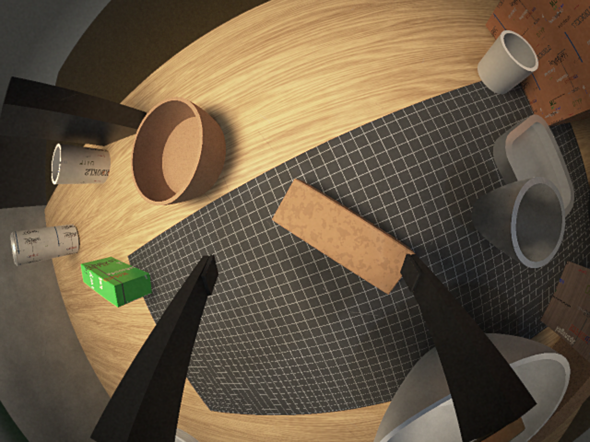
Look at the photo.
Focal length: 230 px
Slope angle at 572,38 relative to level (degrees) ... 90°
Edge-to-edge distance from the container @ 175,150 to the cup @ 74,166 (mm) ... 111 millimeters
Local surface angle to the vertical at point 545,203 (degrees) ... 4°
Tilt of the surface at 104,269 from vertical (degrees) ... 0°
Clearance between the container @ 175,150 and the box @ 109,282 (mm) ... 93 millimeters
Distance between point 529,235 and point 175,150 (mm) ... 281 millimeters
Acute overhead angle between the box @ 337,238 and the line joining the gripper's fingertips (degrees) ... 30°
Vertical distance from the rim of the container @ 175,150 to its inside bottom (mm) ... 34 millimeters
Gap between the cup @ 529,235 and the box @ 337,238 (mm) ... 47 millimeters
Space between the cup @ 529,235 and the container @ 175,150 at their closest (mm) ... 179 millimeters
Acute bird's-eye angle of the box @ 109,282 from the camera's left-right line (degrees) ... 5°
